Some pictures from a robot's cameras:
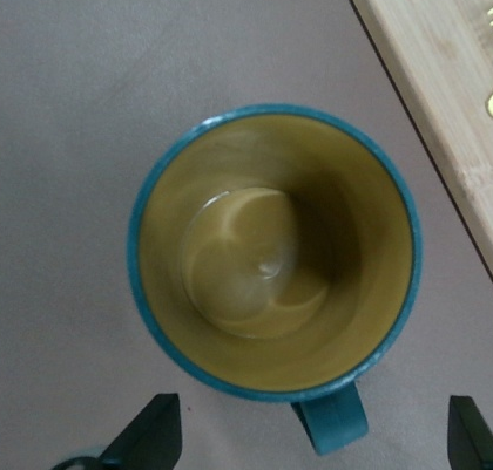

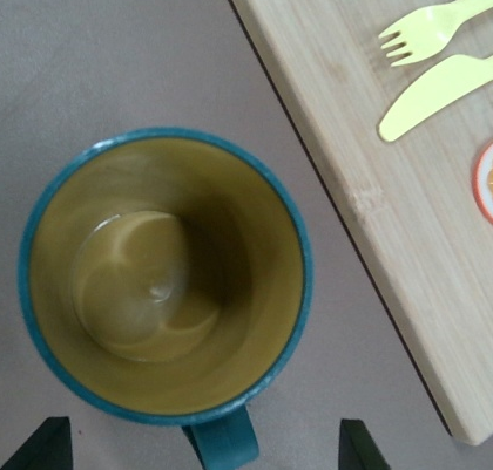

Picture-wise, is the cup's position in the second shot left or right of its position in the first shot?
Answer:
Left.
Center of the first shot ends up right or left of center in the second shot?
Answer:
Left.
